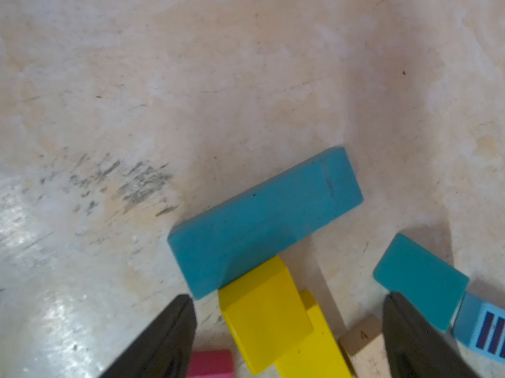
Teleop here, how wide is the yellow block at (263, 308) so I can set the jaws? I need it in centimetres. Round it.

~3 centimetres

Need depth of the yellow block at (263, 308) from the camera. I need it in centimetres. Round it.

~11 centimetres

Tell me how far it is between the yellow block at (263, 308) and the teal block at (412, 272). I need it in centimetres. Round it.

~9 centimetres

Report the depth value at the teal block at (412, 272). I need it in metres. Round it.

~0.15 metres

